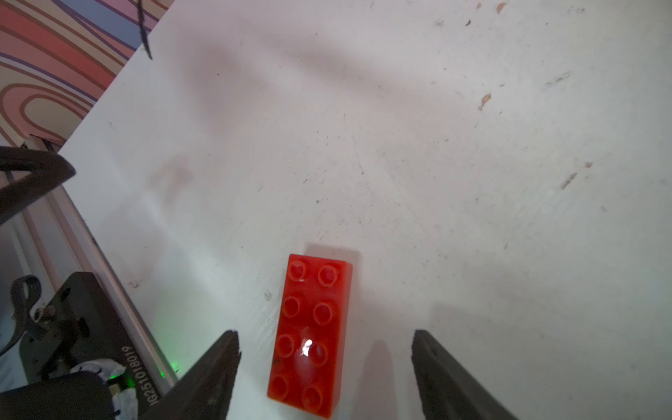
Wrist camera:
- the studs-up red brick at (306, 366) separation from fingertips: 0.021 m.
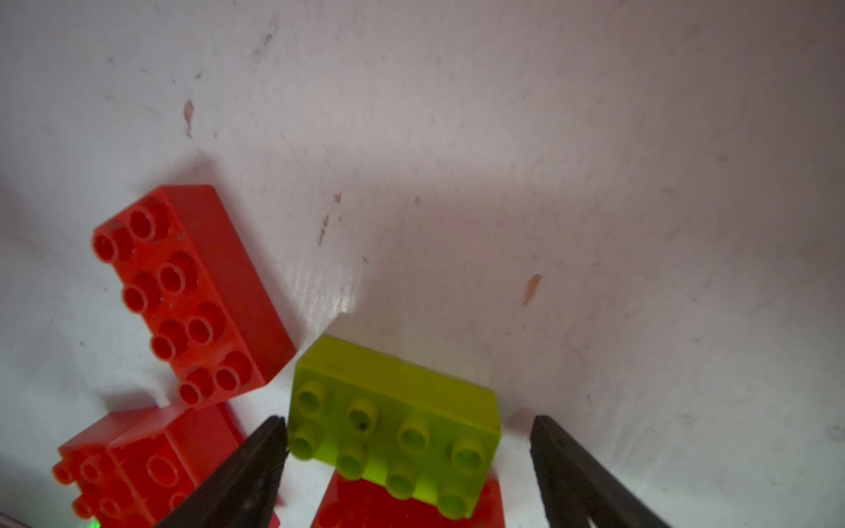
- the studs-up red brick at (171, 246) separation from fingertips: 0.089 m.
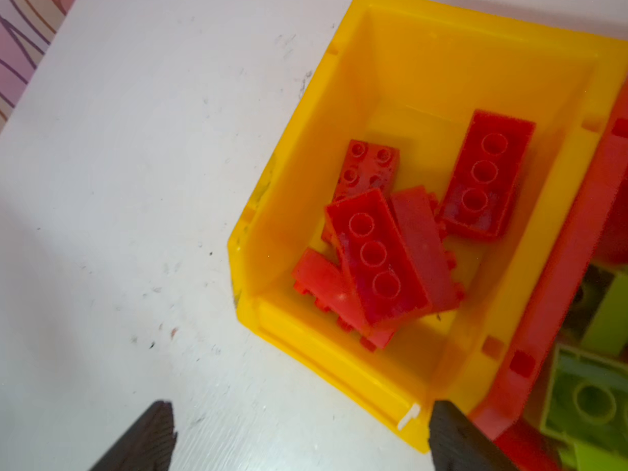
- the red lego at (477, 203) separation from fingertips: 0.152 m.
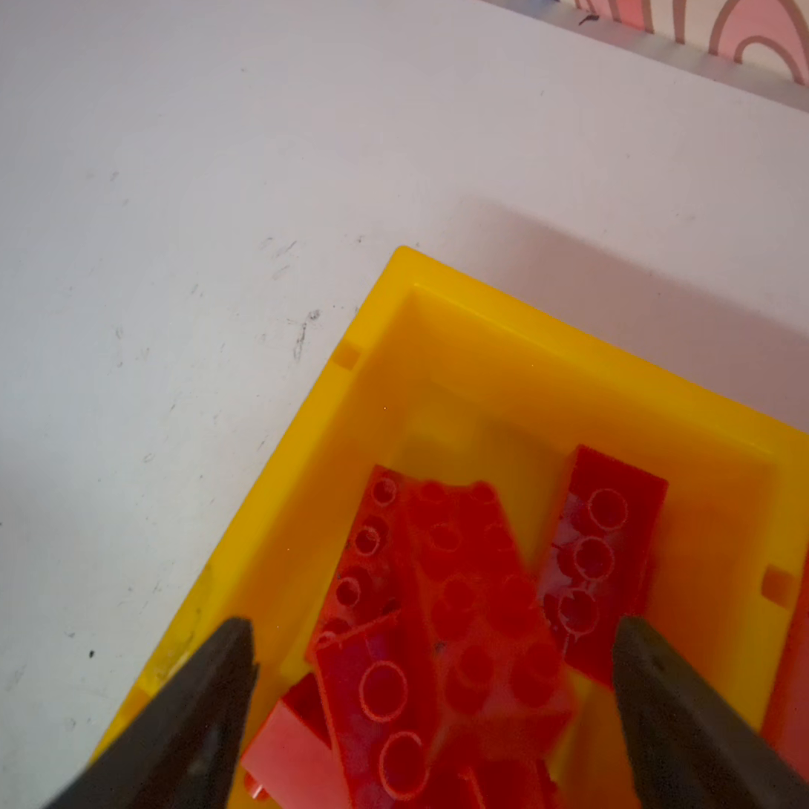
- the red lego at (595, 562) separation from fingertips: 0.090 m.
